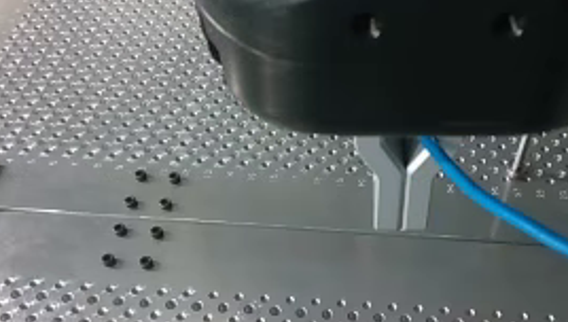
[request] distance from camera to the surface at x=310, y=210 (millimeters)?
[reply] 556 millimeters
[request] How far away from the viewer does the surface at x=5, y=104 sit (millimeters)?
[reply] 669 millimeters
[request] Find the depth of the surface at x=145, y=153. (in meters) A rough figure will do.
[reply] 0.61 meters
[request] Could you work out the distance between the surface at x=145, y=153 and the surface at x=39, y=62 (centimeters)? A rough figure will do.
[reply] 19 centimeters
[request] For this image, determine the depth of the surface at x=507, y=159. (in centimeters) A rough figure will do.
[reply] 58 centimeters
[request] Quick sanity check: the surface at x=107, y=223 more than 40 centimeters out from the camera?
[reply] yes
